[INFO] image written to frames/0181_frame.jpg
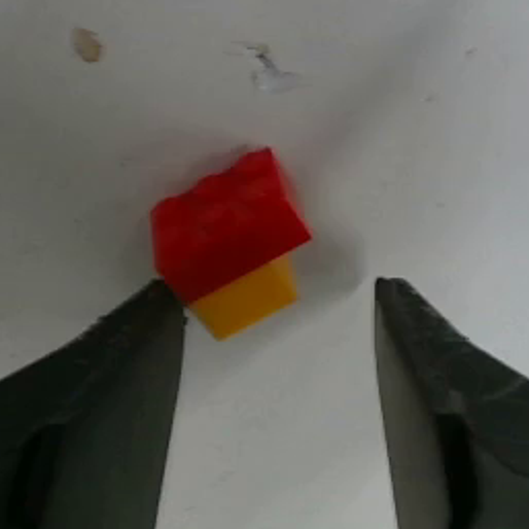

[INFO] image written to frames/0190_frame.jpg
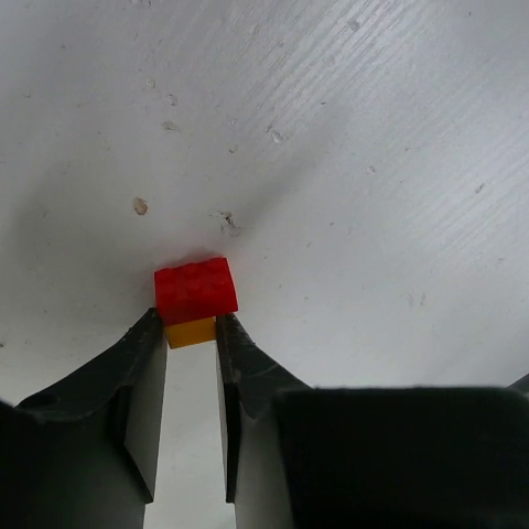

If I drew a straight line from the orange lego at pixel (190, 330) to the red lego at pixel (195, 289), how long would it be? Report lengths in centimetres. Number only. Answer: 1.4
